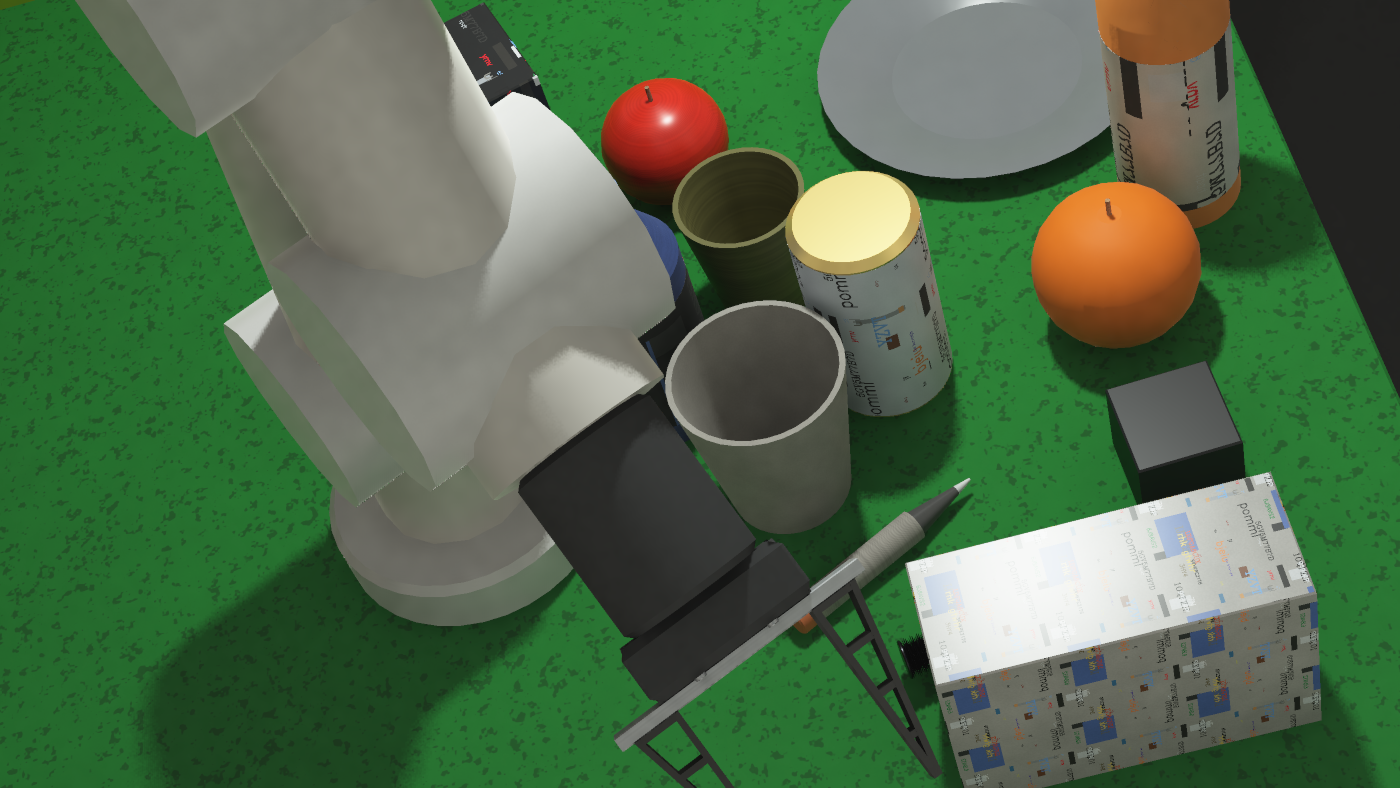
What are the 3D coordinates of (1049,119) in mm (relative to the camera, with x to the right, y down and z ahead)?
(193, -152, 1313)

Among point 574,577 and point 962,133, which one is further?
point 962,133

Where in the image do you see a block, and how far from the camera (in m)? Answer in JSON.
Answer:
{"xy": [1174, 433], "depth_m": 1.118}

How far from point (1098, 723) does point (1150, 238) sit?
10.08 inches

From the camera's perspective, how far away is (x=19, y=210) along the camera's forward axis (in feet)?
4.806

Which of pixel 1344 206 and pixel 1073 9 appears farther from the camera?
pixel 1344 206

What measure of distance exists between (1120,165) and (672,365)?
0.892 ft

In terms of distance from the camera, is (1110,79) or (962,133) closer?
(1110,79)

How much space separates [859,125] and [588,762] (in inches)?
16.03

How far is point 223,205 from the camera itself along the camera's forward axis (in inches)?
56.18

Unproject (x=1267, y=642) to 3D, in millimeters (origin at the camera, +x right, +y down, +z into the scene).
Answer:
(240, 105, 1004)

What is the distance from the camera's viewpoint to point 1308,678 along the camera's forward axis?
3.385 feet

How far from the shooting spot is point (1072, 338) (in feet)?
4.016

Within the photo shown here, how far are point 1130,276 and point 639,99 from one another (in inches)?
12.00

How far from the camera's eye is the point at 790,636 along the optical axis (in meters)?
1.151

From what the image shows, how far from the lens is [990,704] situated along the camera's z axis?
3.314ft

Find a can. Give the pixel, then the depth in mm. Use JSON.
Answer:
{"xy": [873, 288], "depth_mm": 1136}

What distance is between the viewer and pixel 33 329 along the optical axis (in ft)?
4.586

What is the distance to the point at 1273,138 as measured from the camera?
1.276 m
